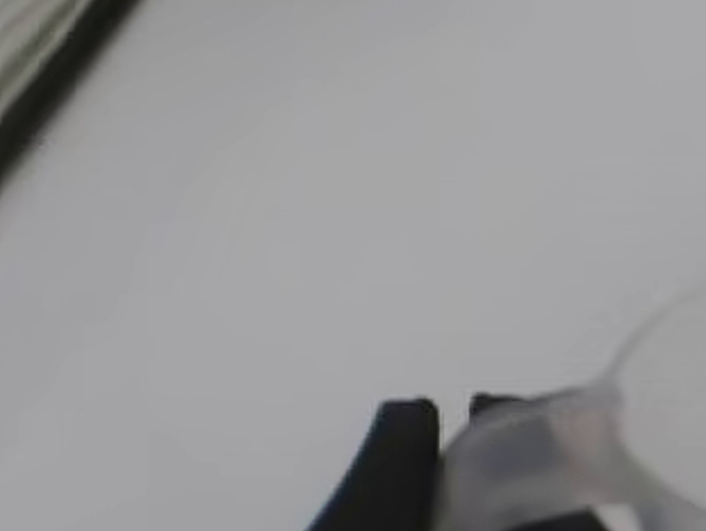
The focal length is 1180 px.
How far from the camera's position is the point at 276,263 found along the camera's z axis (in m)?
0.718

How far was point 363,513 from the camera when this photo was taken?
0.316 feet

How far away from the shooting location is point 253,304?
2.346 ft

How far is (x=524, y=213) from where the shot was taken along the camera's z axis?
59.3 centimetres

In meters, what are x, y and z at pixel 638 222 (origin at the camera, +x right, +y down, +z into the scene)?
(0.132, -0.020, 0.536)

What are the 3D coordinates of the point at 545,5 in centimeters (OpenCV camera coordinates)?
(11.0, -14.9, 66.3)

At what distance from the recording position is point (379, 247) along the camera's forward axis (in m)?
0.658

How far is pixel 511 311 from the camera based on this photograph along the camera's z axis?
56.8 centimetres

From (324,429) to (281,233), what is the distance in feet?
0.515

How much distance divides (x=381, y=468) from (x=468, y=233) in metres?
0.514

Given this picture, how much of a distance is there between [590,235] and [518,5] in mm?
188

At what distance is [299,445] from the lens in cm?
62.5

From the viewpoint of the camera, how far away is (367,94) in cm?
74.4

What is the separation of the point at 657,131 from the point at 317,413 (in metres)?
0.229

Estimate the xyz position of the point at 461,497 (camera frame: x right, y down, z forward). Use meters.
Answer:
(0.009, 0.020, 0.103)

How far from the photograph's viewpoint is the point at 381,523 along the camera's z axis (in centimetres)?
9.4

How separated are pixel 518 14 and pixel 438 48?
60 millimetres
